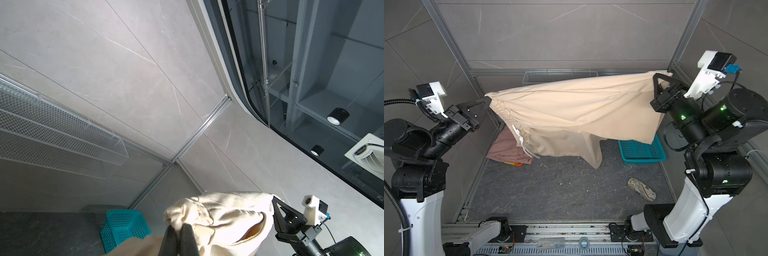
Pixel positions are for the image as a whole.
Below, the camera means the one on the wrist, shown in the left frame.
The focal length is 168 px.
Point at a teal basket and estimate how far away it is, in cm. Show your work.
Location: (123, 228)
Opposite edges: (100, 235), (143, 217)
Size in pixels = √((143 − 100)² + (235 − 217)²) = 47 px
True size ≈ 23.8 cm
Distance = focal length × true size / size in pixels = 168 × 23.8 / 47 = 85.1 cm
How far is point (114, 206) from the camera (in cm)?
101.1
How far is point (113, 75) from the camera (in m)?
0.552
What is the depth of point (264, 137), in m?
0.815
